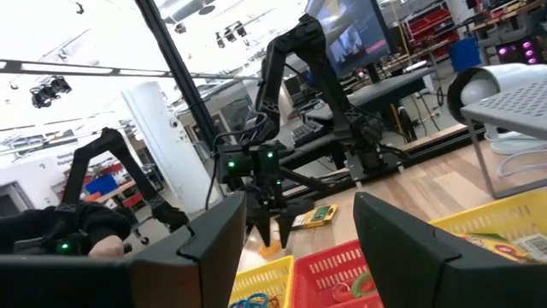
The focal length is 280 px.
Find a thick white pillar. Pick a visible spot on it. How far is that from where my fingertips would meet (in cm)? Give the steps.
Where the fingertips would meet: pixel (300, 202), depth ≈ 10.9 cm
Thick white pillar: pixel (158, 136), depth ≈ 388.9 cm
Forward = object depth - fingertip depth = 388.9 - 10.9 = 378.0 cm
Right of the fingertips ≈ -162.5 cm
Down from the fingertips ≈ -27.9 cm
Distance = √(forward² + right² + down²) = √(378.0² + (-162.5)² + (-27.9)²) = 412.4 cm
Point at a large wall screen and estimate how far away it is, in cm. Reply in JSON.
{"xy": [347, 34], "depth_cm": 114.2}
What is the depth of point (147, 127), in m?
3.84
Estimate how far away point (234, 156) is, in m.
0.53
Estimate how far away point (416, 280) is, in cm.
6.7
